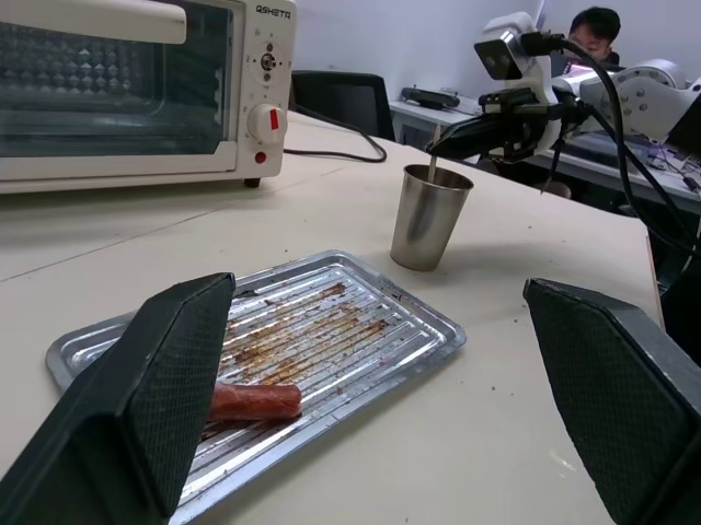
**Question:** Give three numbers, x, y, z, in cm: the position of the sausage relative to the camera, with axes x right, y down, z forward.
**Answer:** -5.5, 6.5, 20.2

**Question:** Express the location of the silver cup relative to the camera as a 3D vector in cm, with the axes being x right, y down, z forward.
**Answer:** 6.5, -4.8, 36.7

